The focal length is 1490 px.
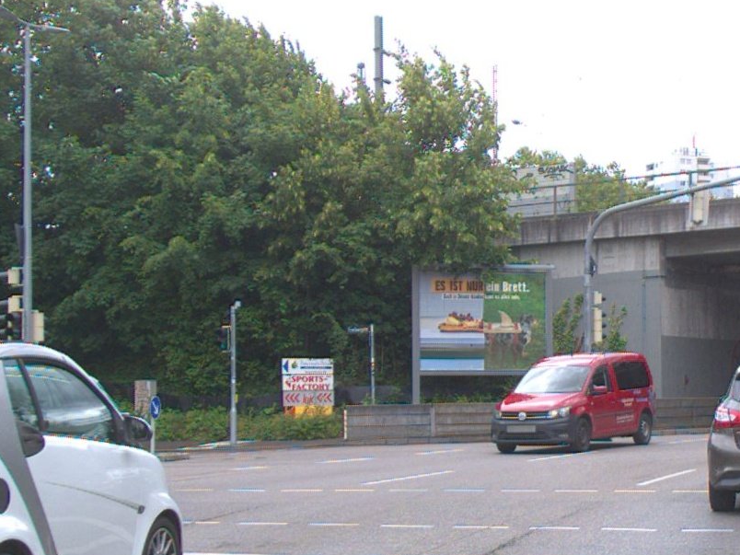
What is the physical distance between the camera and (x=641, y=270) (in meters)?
44.0

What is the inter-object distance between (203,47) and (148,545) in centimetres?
3642

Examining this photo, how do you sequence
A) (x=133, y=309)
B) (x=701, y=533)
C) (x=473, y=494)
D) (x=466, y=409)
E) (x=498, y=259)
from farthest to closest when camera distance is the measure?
(x=133, y=309) → (x=498, y=259) → (x=466, y=409) → (x=473, y=494) → (x=701, y=533)

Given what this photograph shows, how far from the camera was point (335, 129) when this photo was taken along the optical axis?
41.4 meters

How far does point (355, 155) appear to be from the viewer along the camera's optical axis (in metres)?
40.9

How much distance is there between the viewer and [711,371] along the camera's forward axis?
151ft

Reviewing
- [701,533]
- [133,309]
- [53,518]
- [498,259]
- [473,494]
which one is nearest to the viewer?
[53,518]

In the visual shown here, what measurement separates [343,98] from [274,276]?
5563 millimetres

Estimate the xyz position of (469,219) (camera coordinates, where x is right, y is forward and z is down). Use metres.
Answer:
(2.66, 39.81, -1.48)

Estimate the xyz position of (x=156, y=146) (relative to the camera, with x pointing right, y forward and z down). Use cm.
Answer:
(-578, 4248, -341)

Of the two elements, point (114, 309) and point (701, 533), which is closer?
point (701, 533)

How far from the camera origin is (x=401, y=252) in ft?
130

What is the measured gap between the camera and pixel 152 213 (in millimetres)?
40892

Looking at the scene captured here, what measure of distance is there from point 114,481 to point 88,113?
39.6 metres

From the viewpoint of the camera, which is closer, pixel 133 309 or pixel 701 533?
pixel 701 533

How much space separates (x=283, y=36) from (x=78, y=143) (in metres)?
6.95

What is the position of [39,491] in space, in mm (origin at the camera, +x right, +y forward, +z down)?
(-1596, 7523, 1001)

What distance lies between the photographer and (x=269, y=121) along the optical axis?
40499 mm

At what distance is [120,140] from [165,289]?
5.14m

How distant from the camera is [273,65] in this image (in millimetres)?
44041

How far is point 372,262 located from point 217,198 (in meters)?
4.23

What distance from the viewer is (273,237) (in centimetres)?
4186

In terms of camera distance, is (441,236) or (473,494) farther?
(441,236)
